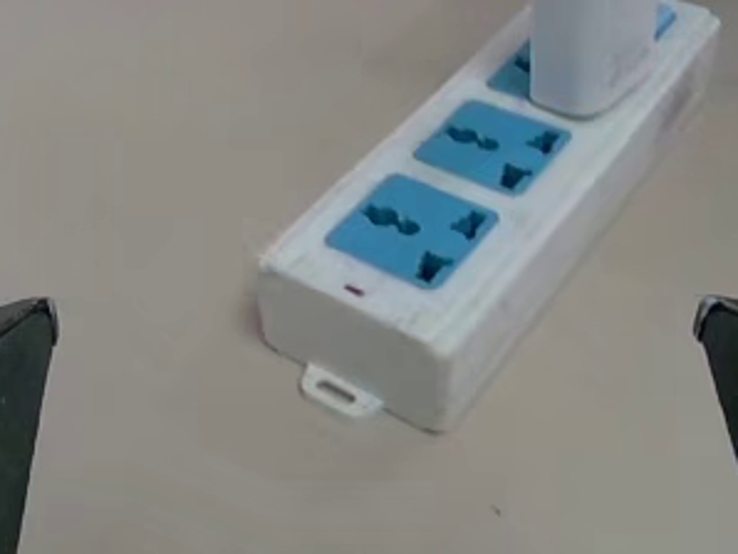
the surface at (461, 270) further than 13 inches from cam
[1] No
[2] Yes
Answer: 1
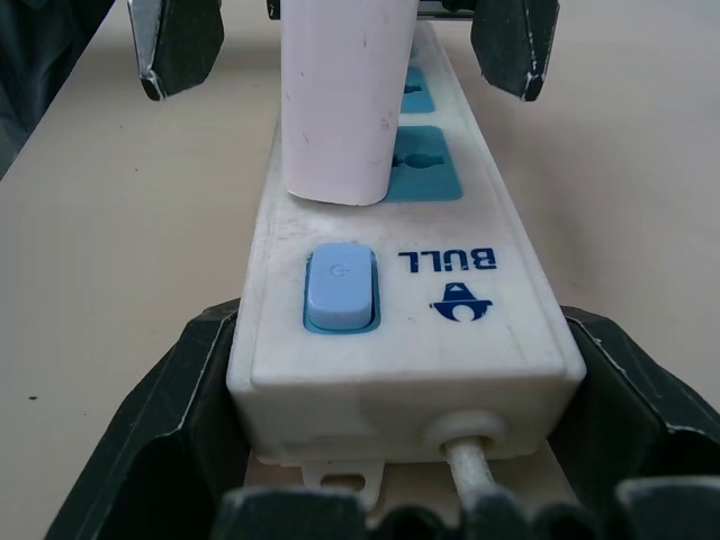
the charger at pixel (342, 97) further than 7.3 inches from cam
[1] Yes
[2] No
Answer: 2
